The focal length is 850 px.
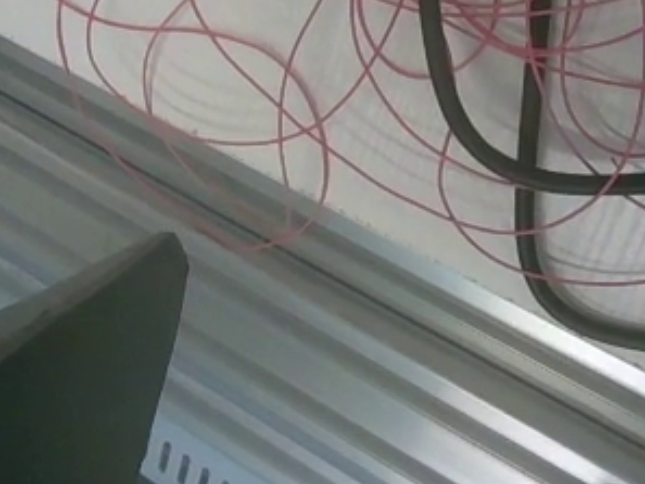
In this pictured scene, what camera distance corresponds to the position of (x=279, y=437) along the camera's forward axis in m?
0.36

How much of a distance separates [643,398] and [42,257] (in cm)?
26.9

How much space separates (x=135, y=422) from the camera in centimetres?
13.6

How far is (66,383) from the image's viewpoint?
0.364ft

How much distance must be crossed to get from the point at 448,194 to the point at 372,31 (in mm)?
62

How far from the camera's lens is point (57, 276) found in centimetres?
40.2

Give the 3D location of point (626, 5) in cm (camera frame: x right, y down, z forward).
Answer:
(9.0, -7.0, 23.9)

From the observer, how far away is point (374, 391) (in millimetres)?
333

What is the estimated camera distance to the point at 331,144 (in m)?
0.31

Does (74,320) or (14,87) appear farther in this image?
(14,87)

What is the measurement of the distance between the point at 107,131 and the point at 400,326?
0.487ft

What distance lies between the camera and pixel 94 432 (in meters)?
0.12

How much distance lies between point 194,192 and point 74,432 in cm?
24.1

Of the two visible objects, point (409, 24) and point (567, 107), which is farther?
point (409, 24)

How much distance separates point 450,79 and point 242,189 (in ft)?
0.38

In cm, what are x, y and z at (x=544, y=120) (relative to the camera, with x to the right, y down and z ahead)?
(7.1, -3.9, 26.3)

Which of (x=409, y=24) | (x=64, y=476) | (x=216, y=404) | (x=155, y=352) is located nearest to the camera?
(x=64, y=476)

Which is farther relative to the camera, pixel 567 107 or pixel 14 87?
pixel 14 87

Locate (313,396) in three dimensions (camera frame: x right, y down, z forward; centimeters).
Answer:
(-0.2, 6.1, 34.8)

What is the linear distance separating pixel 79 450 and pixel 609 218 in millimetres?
193

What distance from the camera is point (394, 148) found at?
295 mm

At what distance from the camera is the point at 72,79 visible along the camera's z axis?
0.36 meters

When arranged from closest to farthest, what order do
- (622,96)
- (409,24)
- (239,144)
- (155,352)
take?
(155,352)
(622,96)
(409,24)
(239,144)
